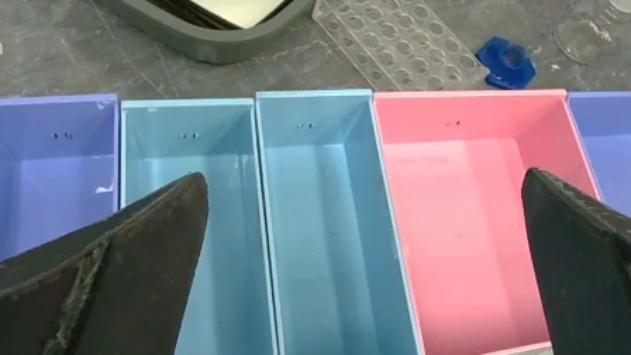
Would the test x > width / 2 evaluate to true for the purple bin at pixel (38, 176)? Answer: no
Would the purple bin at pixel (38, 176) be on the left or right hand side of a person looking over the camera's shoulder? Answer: left
